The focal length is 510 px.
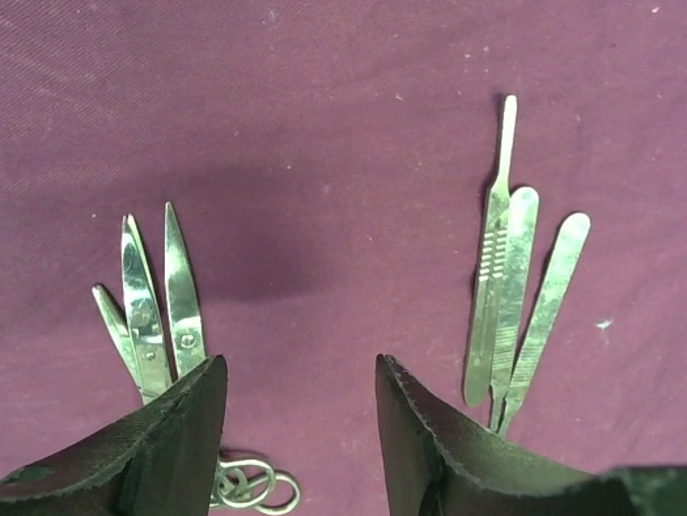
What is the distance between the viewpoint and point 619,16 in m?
0.156

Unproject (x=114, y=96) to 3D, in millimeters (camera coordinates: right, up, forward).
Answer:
(-61, 43, 134)

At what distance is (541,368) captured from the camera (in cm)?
22.5

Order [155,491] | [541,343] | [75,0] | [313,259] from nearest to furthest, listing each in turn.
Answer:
[155,491], [75,0], [313,259], [541,343]

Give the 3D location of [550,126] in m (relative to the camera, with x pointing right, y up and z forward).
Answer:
(0.067, 0.043, 0.168)

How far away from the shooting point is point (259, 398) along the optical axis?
0.195 metres

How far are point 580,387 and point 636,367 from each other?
29 millimetres

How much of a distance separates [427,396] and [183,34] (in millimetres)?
107

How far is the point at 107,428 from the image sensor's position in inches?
3.51

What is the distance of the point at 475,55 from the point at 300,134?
0.185 ft

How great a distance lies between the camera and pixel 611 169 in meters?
0.182

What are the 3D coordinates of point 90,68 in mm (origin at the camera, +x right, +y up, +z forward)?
(-65, 48, 129)

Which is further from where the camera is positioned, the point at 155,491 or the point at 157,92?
the point at 157,92

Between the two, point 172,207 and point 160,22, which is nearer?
point 160,22

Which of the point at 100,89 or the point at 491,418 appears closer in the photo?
the point at 100,89

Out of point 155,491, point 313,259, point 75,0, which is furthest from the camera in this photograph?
point 313,259

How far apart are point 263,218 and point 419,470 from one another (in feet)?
0.324

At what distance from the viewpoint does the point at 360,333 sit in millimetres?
191

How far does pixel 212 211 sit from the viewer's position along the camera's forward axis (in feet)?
0.509

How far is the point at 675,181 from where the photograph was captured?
0.630 feet

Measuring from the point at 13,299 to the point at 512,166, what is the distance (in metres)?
0.165

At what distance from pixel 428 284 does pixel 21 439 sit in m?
0.159

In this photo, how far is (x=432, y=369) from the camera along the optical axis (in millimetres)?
210
